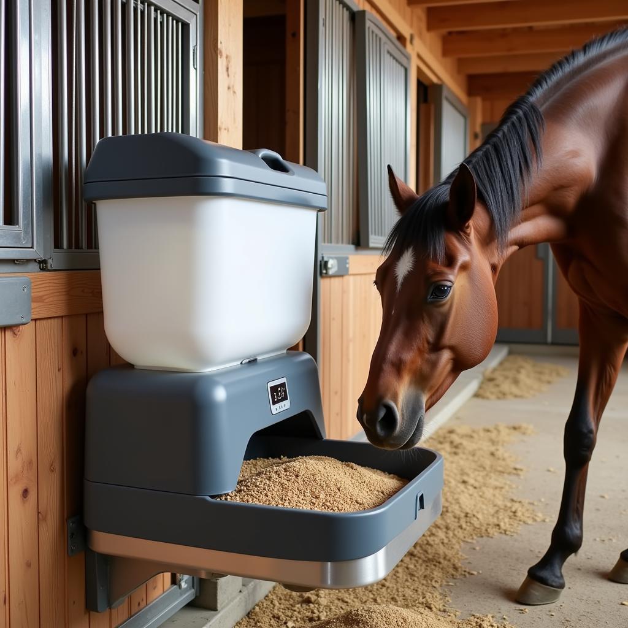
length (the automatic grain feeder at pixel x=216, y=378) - 0.8 m.
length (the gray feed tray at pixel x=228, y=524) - 0.6 m.
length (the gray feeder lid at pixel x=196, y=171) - 0.4 m.
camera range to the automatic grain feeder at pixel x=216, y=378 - 1.8 m.
